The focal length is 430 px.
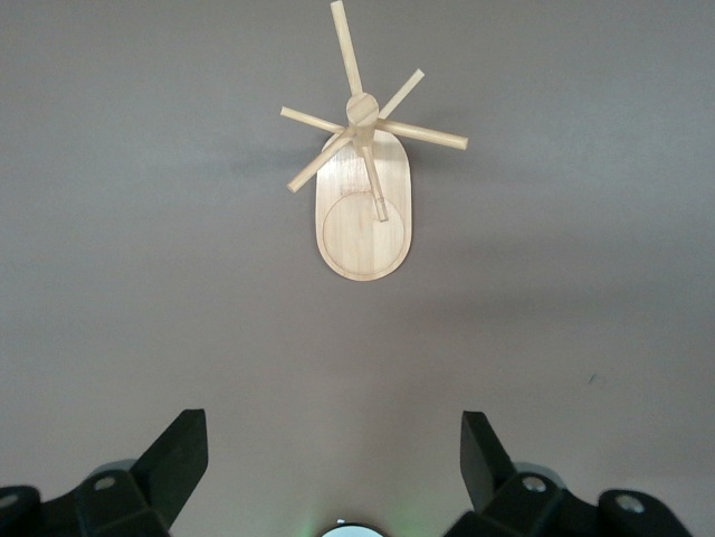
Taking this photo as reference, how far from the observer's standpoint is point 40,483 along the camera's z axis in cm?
70.9

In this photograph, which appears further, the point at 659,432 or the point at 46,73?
the point at 659,432

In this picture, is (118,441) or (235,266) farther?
(118,441)

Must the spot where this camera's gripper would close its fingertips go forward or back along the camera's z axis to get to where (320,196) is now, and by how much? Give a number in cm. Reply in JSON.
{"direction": "forward", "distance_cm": 45.0}

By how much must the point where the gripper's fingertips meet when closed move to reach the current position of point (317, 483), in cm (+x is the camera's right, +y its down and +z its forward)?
(-6.1, 28.2, 54.2)

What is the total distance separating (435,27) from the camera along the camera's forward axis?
1.918 ft

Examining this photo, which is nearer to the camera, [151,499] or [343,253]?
[151,499]

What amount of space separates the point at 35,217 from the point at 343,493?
638 millimetres

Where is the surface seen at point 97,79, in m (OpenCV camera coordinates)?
(-0.366, -0.269, 0.597)

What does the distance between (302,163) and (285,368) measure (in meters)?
0.310

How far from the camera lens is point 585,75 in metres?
0.593

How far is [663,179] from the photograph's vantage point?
0.617 metres

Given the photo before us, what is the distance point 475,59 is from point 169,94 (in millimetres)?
427

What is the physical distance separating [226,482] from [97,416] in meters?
0.231

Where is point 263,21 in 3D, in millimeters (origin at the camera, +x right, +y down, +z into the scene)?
(-133, -342, 584)

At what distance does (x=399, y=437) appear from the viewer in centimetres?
69.1

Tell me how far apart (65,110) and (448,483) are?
80.8cm

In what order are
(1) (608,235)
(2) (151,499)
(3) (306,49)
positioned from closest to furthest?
(2) (151,499) < (3) (306,49) < (1) (608,235)

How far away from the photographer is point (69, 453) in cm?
69.9

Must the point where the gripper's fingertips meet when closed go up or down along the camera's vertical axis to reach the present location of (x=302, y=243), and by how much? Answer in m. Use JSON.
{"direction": "up", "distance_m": 0.106}

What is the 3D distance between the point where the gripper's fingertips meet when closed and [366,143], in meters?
0.350

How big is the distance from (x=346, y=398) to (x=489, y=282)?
0.284 metres

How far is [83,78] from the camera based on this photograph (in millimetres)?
596

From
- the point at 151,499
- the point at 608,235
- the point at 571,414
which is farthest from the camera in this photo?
the point at 571,414

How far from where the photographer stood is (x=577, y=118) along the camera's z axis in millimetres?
603

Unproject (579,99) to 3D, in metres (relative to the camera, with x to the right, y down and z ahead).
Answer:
(0.304, -0.243, 0.599)

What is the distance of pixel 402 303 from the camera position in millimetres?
652
